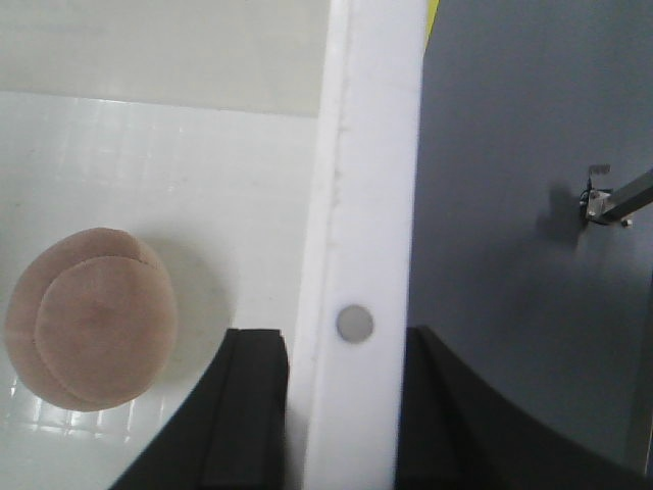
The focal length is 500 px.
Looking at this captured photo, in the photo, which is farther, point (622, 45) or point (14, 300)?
point (622, 45)

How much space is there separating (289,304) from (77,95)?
7.69 inches

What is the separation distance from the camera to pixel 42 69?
30.2 centimetres

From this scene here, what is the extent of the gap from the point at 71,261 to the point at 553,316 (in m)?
1.069

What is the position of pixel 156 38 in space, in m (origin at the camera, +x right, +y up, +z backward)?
(-0.083, 0.093, -0.250)

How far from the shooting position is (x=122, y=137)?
328 mm

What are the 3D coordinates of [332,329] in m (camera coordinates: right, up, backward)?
(0.001, -0.015, -0.076)

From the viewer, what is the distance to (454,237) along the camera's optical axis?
1183 mm

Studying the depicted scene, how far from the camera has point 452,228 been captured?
3.906ft

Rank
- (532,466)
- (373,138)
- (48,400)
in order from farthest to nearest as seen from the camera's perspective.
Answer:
(48,400)
(373,138)
(532,466)

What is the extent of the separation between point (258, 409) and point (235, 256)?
0.752 feet

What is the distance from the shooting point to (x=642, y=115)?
43.65 inches

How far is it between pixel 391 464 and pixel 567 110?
4.146ft

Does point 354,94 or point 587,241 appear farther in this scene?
point 587,241

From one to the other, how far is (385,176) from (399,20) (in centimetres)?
3.1

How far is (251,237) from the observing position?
1.009 feet

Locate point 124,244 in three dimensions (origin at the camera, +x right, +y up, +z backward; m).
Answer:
(-0.109, -0.009, -0.276)

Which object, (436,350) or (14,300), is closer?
(436,350)

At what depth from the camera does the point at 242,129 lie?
318mm

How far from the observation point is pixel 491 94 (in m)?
1.225

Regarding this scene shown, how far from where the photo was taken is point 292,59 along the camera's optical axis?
25.1 centimetres

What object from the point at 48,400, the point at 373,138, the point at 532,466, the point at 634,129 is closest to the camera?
the point at 532,466

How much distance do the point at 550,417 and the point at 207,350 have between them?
973 millimetres
